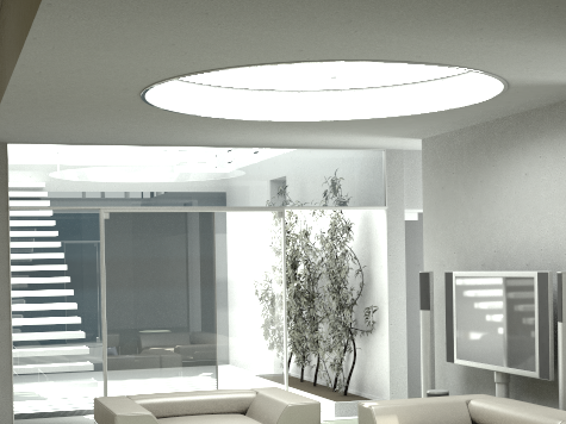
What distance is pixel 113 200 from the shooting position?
9.84 meters

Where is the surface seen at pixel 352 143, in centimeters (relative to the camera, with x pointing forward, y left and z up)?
(1018, -66, 65)

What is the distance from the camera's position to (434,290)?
9679 millimetres

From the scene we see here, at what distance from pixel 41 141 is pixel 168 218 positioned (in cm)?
137

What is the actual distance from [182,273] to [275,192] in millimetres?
1225

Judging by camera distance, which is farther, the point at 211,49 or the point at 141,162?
the point at 141,162

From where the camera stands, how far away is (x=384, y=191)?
10.7 meters

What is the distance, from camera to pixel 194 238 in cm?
1002

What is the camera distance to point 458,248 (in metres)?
9.24

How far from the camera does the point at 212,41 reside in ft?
17.9

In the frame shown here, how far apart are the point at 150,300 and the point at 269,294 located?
3.84 feet

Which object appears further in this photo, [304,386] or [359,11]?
[304,386]

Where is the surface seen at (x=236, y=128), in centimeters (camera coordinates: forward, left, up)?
(888, 39, 70)

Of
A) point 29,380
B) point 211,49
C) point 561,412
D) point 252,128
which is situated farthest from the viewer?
point 29,380

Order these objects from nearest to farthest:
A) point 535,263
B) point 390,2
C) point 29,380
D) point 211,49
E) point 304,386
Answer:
1. point 390,2
2. point 211,49
3. point 535,263
4. point 29,380
5. point 304,386

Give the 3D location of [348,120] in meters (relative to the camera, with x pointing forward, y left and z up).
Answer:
(8.57, -0.53, 0.73)

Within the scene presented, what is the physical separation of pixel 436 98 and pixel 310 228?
4173 mm

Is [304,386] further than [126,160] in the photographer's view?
Yes

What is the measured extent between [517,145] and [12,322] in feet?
15.4

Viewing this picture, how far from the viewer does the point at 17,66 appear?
6005 mm

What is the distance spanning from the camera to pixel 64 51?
5642mm

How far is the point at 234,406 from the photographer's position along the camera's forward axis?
26.3ft

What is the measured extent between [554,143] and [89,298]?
4.42 m
